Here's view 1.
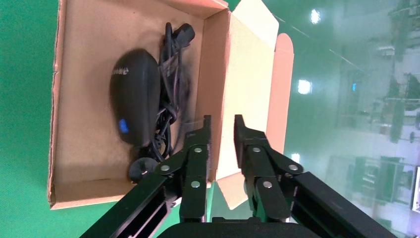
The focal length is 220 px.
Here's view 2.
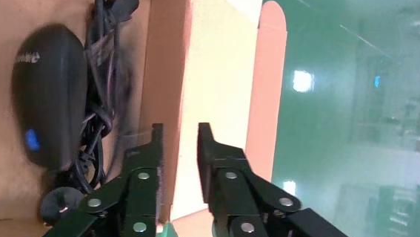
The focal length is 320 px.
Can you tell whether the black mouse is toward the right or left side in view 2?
left
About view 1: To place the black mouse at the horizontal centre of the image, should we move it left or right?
right
